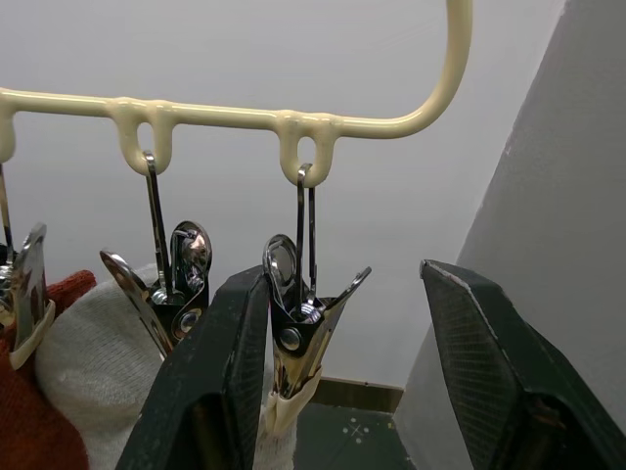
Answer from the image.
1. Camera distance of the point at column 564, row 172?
0.464 meters
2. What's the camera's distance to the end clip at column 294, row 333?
0.104 meters
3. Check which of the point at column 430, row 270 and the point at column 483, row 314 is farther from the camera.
the point at column 430, row 270
